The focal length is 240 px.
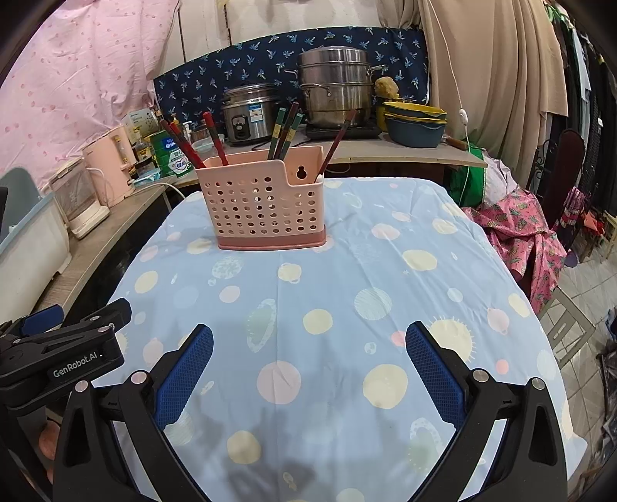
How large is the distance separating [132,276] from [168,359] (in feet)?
1.290

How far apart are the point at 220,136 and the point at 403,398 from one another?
1.039 m

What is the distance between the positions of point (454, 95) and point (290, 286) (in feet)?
3.847

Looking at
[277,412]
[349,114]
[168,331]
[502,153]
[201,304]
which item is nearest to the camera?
[277,412]

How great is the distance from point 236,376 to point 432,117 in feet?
2.764

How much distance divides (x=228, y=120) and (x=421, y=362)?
40.55 inches

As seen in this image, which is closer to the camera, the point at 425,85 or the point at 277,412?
the point at 277,412

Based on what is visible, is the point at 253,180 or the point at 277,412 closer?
the point at 277,412

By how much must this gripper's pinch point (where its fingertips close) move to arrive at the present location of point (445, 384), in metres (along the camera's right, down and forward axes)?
(0.049, 0.009, -0.060)

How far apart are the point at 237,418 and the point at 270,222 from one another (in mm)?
265

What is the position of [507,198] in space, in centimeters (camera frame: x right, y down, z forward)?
(76.0, -23.4, 66.4)

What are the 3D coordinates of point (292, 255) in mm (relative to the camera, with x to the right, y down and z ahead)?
(-27, -7, 362)

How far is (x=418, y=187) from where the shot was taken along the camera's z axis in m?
0.521

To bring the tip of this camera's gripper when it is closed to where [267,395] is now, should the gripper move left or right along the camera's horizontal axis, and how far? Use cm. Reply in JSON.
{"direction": "left", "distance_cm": 4.3}

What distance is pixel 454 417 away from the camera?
5.8 centimetres

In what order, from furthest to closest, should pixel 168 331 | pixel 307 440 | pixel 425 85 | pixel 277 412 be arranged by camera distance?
pixel 425 85
pixel 168 331
pixel 277 412
pixel 307 440

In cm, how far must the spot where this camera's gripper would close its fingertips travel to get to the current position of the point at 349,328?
14.3

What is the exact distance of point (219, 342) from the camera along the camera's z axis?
0.257 metres

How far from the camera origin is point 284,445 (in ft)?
0.550

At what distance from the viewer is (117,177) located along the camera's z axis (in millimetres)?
556

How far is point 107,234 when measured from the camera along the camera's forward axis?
1.382ft

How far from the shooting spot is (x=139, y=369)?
0.745ft

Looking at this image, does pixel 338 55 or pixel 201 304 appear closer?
pixel 201 304

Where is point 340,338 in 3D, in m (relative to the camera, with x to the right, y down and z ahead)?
(0.033, 0.086, 0.251)

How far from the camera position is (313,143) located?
79.4cm

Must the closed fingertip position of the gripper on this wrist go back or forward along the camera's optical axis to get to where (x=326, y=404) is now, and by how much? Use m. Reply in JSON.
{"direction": "forward", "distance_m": 0.068}

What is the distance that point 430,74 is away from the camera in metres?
0.765
